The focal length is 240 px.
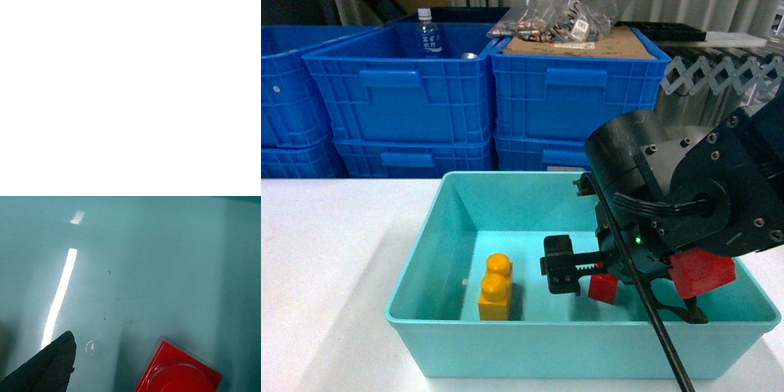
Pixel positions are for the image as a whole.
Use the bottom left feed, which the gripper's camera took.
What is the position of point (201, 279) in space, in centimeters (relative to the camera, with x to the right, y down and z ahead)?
(4.5, -0.9, 14.5)

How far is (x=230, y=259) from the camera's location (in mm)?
145

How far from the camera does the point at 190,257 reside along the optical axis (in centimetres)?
14.7

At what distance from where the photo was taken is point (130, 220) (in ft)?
0.504

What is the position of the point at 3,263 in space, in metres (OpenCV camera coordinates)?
(-0.081, -0.020, 0.157)

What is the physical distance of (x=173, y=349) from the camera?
11.1 centimetres

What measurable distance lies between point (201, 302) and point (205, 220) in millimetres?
54

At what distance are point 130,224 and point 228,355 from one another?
10.2 cm

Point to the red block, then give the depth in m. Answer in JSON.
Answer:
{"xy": [176, 390], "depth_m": 0.086}

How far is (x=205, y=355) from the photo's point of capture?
5.45 inches

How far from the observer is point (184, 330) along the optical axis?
0.141m

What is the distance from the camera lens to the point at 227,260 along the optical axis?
0.145 metres

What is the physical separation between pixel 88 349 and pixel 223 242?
10.8 centimetres

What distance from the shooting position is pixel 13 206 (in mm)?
162

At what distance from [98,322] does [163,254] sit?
0.192 feet
